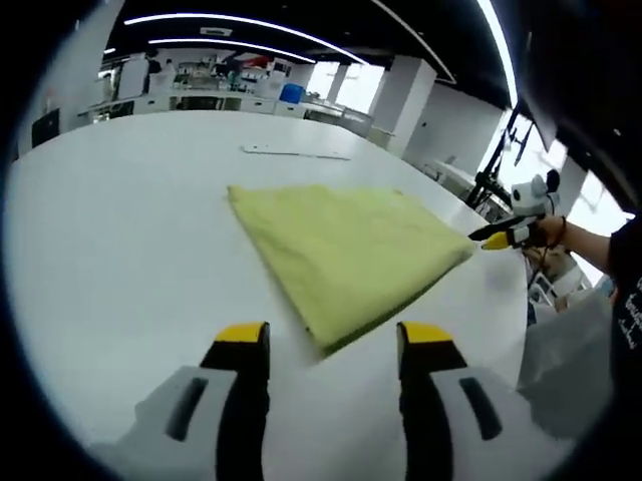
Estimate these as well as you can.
[request] Which is nearer in depth, the yellow garment seen at (345, 257) or the thin pale strip seen at (296, 153)?
[reply] Should be the yellow garment.
[request] Quick one: depth of the point at (441, 204)?
[reply] About 53.8 cm from the camera.
[request] Compare the depth of the point at (228, 81) and the point at (271, 87); which is closer to the camera?
[reply] Closer: the point at (271, 87)
[request] How far does the point at (394, 100) sit from the point at (271, 87)?
[reply] The distance is about 301.0 cm.
[request] the point at (332, 407) or the point at (394, 100) nearer to camera
[reply] It's the point at (332, 407).
[request] Which is nearer to the camera, would you say: the point at (419, 351) or the point at (439, 148)?
[reply] It's the point at (419, 351).
[request] Please determine how far apart the yellow garment seen at (345, 257) and the thin pale strip seen at (296, 153) are.
[reply] I'd say 33.4 cm.
